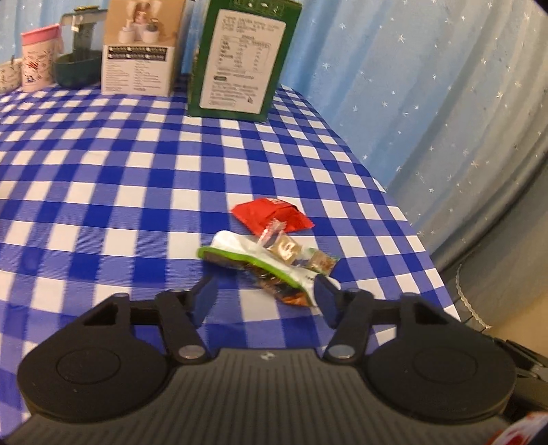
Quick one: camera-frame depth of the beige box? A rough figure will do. 12 in
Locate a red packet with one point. (272, 215)
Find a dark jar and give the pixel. (77, 59)
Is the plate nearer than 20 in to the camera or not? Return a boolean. Not in frame
